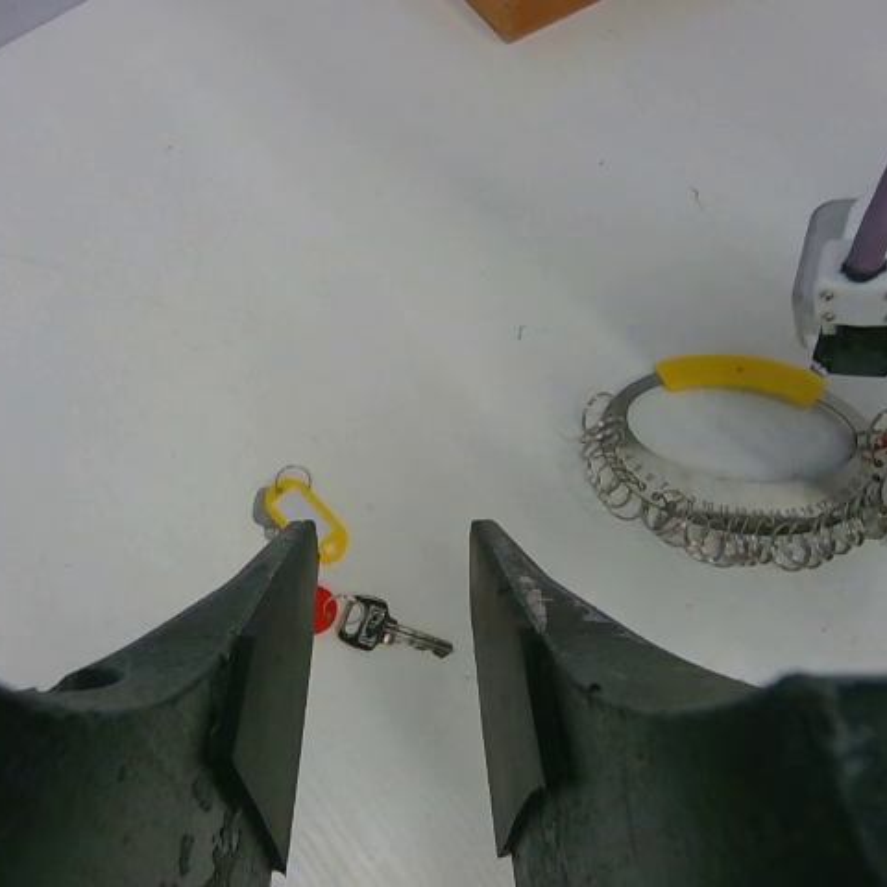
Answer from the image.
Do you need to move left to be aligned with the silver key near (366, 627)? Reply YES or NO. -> YES.
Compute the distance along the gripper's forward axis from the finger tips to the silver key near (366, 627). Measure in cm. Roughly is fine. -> 6
